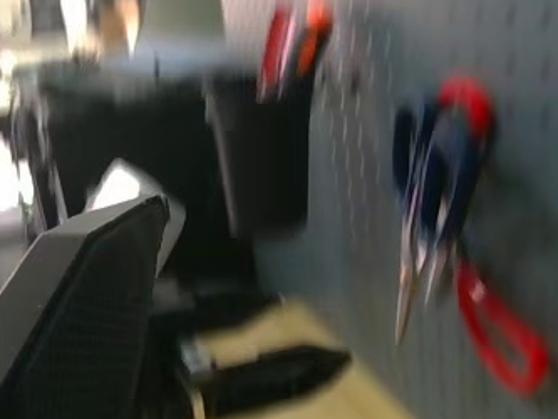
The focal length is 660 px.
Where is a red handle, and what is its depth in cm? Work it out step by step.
Position in the image: (521, 371)
Opposite edges: (458, 297), (542, 381)
Size in the image = sqrt((542 - 458)^2 + (381 - 297)^2) = 119 px
Real size: about 7.0 cm
Distance from the camera = focal length * real size / size in the image = 660 * 7.0 / 119 = 38.8 cm
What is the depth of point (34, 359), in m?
0.064
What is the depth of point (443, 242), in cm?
38.6
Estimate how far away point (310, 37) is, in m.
0.482
